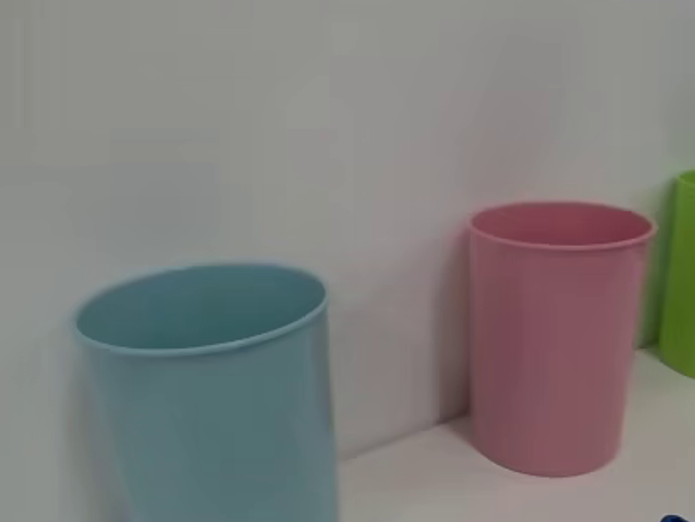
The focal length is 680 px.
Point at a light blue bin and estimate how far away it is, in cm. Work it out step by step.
Pixel: (218, 414)
Opposite edges: (122, 474), (329, 418)
Apparent size = √((329 - 122)² + (474 - 418)²) = 214 px
Physical size ≈ 13.5 cm
Distance = focal length × physical size / apparent size = 680 × 13.5 / 214 = 42.9 cm
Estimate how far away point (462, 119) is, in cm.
59.1
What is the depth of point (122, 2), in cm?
43.8
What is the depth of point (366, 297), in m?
0.608
